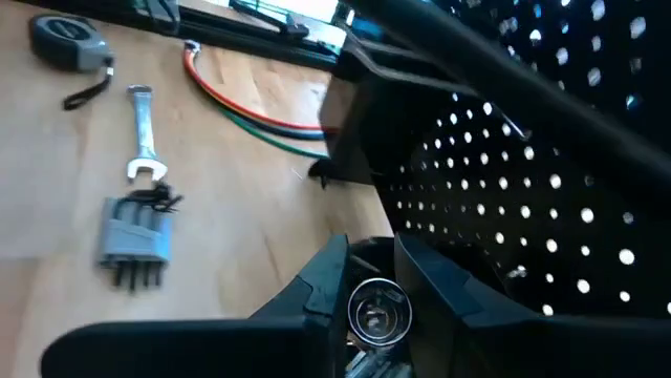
As the crow flies, the silver wrench at (141, 132) to the tape measure at (61, 34) is 12.9 cm.
The camera's distance to the tape measure at (61, 34) comes out to 32.4 cm.
Comparing the silver wrench at (141, 132) with the point at (454, 242), the nearer to the camera is the point at (454, 242).
In this image, the depth of the point at (452, 170) is roughly 26.5 cm.
A string stretched from the point at (452, 170) to the point at (147, 56) would measure 38.9 cm.
Seen from the camera, the point at (147, 56) lies at a depth of 41.4 cm.
distance from the point at (126, 192) to the point at (352, 85) is roughly 19.6 cm
The direct distance between the point at (108, 296) and the point at (370, 185) works out to 27.6 cm.
